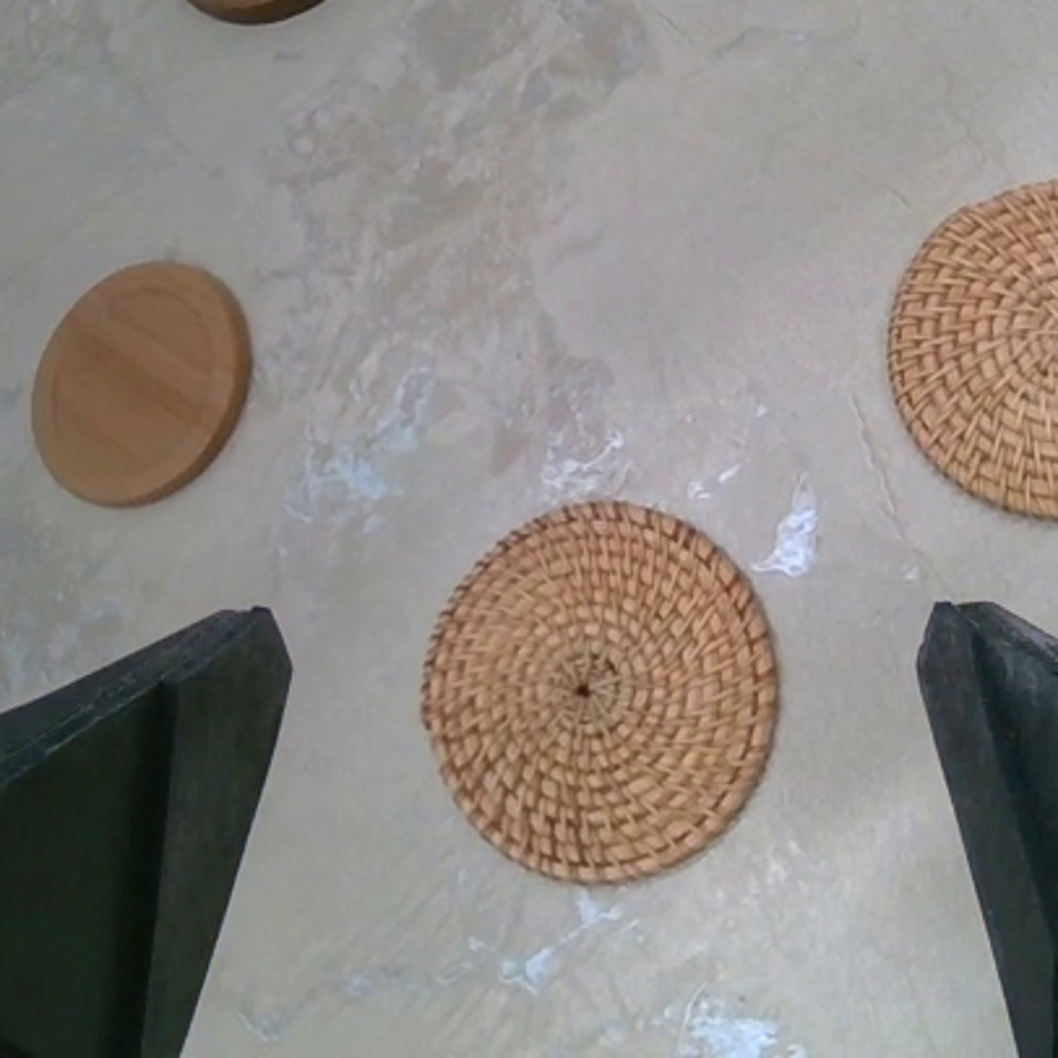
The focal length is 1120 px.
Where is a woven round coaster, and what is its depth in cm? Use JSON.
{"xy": [598, 694], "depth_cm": 32.2}
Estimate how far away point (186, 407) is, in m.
0.38
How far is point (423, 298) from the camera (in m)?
0.37
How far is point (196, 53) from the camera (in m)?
0.43
